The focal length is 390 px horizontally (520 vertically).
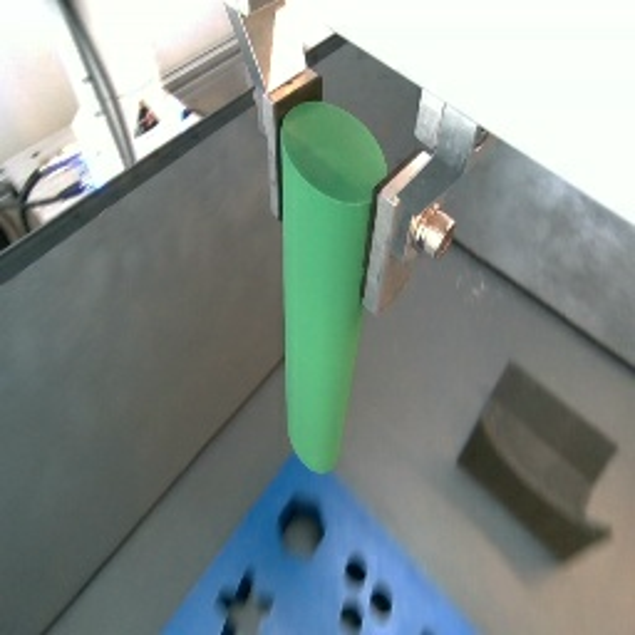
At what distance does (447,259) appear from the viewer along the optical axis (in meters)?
0.566

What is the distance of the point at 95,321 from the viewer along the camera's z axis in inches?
14.31

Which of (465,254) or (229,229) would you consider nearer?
(229,229)

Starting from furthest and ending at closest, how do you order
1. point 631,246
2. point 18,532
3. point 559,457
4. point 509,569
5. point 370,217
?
1. point 631,246
2. point 559,457
3. point 509,569
4. point 18,532
5. point 370,217

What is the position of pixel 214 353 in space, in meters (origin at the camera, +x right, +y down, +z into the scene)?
(-0.105, 0.027, 0.429)

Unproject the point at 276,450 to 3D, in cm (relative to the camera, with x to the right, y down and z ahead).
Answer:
(-3.7, 10.8, 42.9)

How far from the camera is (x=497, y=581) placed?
36.8cm

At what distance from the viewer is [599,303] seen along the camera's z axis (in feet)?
1.597

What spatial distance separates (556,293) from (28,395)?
1.973ft

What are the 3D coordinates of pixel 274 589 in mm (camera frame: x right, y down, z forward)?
(-30, 167, 320)

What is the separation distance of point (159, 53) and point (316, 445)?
89.3cm

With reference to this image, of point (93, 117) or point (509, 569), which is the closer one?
point (509, 569)

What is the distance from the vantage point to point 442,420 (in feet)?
1.464

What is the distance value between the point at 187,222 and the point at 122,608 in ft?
0.942

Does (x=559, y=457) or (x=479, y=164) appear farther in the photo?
(x=479, y=164)

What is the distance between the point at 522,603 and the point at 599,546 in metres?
0.096

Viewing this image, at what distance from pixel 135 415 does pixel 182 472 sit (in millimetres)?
71

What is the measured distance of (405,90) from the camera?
58.9 centimetres

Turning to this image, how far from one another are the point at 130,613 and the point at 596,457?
477 mm

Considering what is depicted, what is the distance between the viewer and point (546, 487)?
40.2 cm

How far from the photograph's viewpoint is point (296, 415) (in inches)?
8.14

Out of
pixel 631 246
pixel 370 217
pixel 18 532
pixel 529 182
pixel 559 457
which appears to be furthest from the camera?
pixel 529 182

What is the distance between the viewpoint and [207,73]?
856mm
